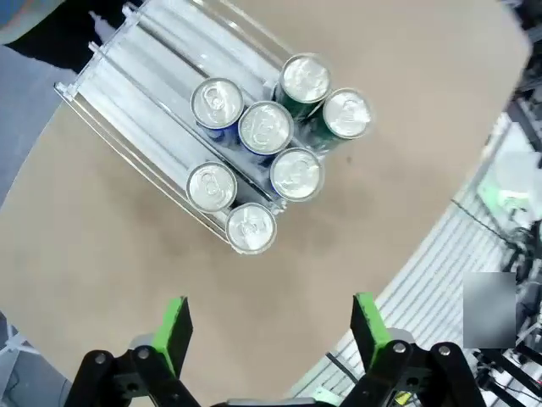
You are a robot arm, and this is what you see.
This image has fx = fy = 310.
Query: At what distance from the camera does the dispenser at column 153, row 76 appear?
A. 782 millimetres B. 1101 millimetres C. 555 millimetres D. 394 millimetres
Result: D.
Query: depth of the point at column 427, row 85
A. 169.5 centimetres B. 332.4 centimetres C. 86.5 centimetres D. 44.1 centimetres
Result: D.
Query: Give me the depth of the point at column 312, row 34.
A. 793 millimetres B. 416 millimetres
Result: B.
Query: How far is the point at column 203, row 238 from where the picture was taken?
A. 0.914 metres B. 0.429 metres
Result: B.
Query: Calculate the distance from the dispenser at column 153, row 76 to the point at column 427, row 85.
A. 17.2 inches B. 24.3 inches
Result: A.
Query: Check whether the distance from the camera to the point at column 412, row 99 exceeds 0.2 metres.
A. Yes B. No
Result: A.
